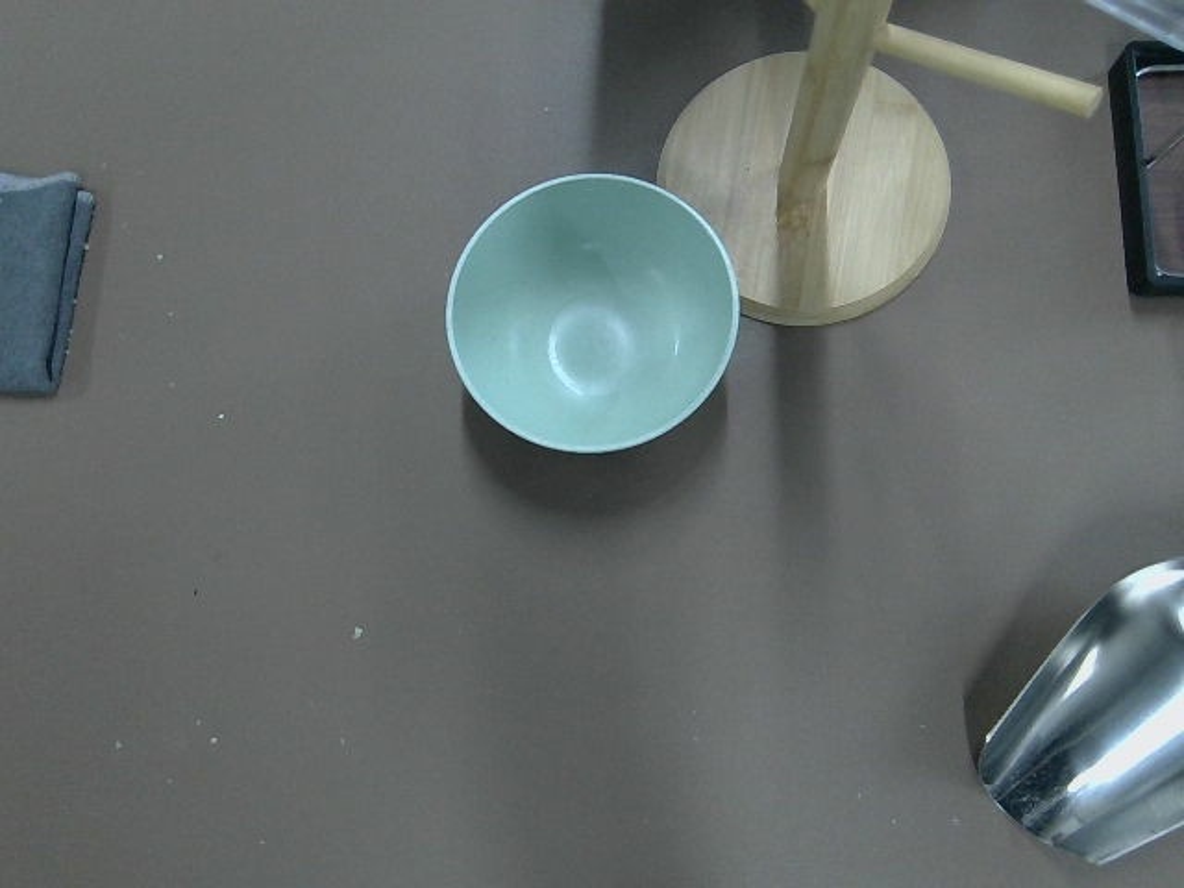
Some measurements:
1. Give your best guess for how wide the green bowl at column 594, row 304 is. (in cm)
approx. 13.4 centimeters
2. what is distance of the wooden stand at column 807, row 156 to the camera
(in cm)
approx. 39.7 centimeters
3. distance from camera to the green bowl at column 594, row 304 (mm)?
approx. 442 millimeters
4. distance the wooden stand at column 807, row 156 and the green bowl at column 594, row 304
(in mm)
approx. 125 millimeters
